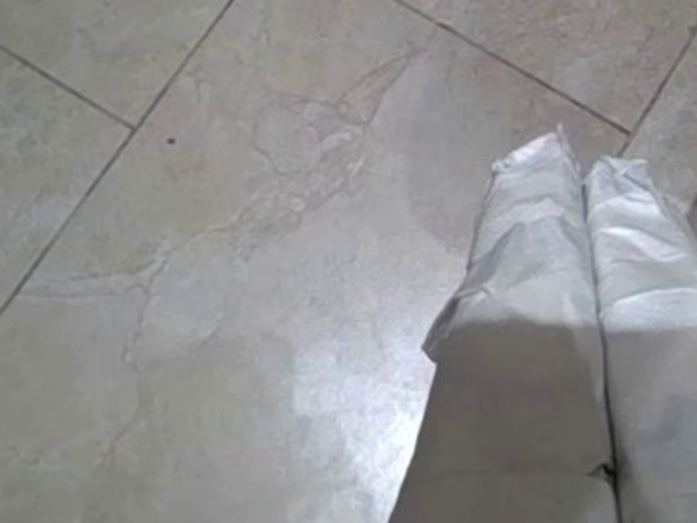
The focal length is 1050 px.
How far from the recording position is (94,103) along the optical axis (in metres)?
0.85

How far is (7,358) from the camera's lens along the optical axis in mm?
809

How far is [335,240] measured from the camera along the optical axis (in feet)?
2.65

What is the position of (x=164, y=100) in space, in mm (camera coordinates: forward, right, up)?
(847, -142, 128)

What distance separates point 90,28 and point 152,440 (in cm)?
33.4

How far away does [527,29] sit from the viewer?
0.83 meters

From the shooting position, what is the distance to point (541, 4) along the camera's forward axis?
0.83 meters

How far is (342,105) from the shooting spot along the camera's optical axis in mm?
833

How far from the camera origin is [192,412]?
2.581 ft

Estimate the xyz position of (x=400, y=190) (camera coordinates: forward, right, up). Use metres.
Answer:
(0.813, 0.041, 0.055)

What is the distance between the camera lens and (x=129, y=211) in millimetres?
828

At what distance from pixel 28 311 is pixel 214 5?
0.28 m

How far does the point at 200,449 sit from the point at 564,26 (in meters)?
0.43

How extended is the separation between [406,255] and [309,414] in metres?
0.14

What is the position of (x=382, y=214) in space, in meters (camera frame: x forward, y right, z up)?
(0.809, 0.028, 0.036)

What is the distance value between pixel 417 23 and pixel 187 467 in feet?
1.27

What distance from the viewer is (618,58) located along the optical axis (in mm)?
818

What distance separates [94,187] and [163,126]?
71mm
